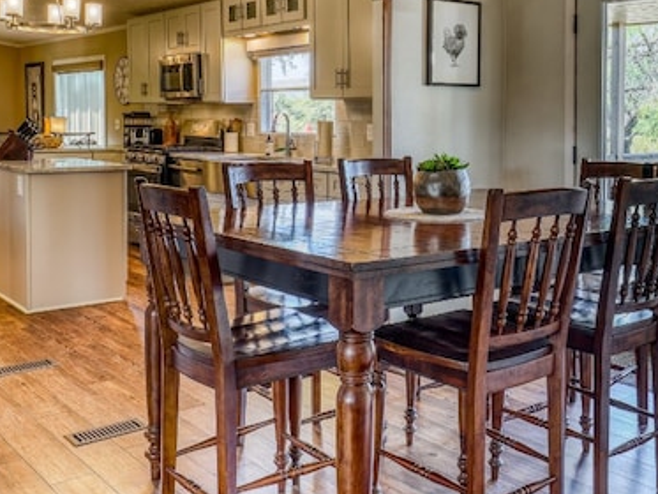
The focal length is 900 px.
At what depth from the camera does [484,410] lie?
222cm

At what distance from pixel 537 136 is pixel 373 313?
329 centimetres

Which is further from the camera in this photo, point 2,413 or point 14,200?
point 14,200

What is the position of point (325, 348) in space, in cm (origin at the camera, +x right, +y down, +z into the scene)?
(-1, 27, 239)

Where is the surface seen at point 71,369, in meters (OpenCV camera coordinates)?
(-1.23, 0.59, 4.40)

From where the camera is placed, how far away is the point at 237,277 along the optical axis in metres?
2.67

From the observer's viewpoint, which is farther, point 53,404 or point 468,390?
point 53,404

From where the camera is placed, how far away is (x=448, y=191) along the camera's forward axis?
2.91 meters

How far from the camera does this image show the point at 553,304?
7.75 feet

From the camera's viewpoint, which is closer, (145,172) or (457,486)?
(457,486)

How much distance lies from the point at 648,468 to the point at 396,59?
2.57 meters

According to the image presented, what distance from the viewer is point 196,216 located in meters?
2.14

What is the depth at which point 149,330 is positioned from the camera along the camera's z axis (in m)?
2.97

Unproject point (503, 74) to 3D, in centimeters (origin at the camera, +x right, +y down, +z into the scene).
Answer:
(102, -100, 522)

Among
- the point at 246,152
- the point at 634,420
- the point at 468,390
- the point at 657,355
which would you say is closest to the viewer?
the point at 468,390

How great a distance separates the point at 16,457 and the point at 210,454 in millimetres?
676

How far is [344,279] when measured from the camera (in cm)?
205

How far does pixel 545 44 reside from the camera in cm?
495

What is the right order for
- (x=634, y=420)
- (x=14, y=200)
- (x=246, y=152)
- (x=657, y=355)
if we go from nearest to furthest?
(x=657, y=355)
(x=634, y=420)
(x=14, y=200)
(x=246, y=152)

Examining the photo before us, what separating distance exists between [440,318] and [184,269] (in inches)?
30.6

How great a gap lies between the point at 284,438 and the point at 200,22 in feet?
19.1

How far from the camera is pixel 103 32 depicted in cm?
1018

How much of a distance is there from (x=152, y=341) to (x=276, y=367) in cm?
77
